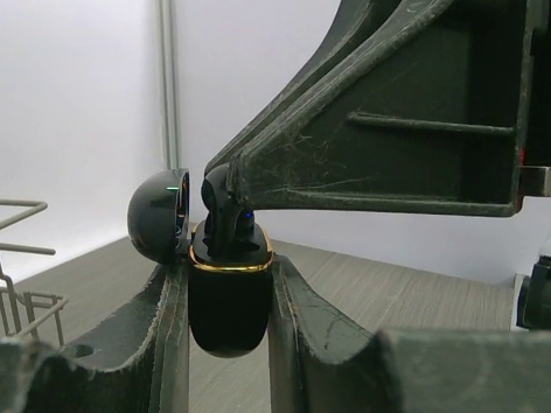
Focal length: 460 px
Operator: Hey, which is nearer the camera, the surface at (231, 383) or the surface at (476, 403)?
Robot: The surface at (476, 403).
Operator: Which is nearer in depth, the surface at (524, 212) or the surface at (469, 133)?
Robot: The surface at (469, 133).
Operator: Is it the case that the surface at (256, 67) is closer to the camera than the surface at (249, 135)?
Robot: No.
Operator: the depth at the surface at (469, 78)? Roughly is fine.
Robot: About 14cm.
